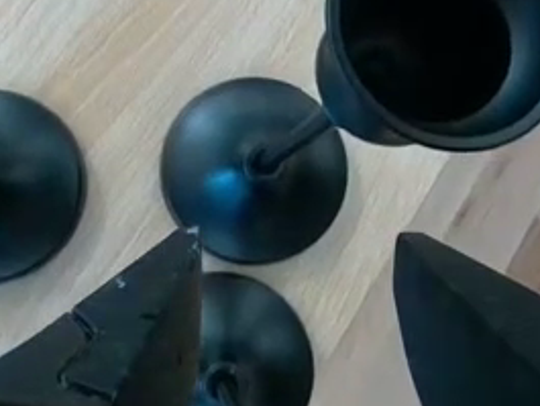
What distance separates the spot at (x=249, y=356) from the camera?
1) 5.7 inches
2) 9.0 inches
2
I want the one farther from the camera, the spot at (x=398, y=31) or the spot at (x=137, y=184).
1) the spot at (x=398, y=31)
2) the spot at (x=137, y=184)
2
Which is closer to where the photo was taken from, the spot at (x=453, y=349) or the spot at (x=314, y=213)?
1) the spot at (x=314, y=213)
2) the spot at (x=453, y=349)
2
